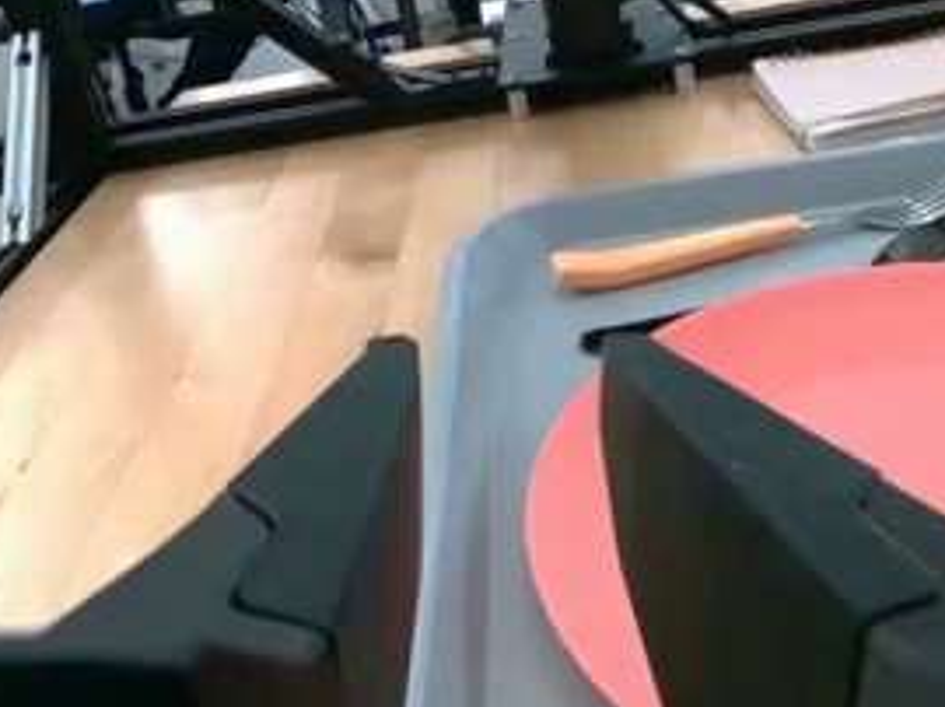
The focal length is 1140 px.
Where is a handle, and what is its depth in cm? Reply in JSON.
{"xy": [621, 264], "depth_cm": 50.7}
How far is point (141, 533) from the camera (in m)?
0.412
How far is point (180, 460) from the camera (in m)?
0.455
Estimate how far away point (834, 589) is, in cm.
6.2
